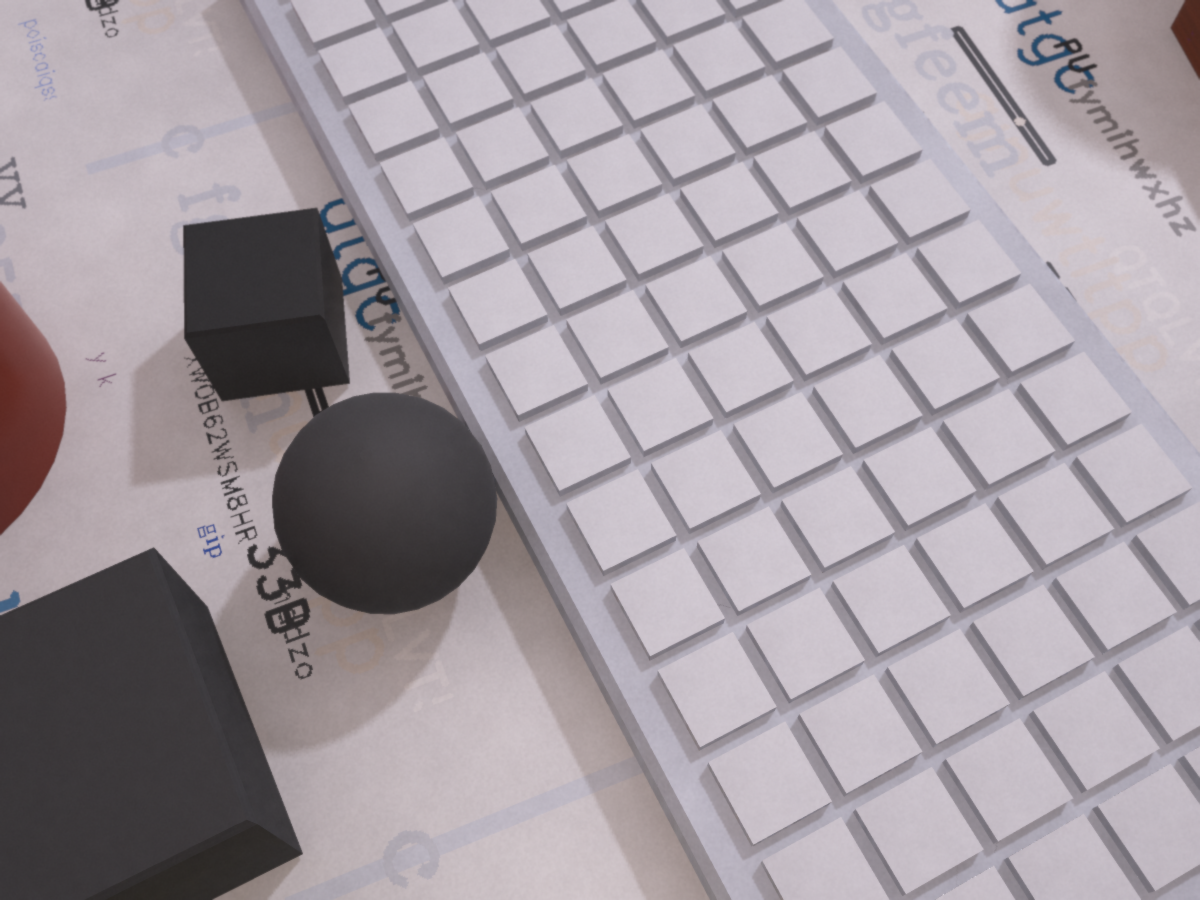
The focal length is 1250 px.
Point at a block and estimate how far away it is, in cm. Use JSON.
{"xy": [264, 304], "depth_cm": 25.3}
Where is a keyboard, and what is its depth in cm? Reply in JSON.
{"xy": [787, 437], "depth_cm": 25.1}
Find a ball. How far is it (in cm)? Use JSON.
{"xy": [384, 503], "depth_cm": 22.0}
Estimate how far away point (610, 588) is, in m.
0.241
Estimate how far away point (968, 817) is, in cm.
22.1
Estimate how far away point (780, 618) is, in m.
0.235
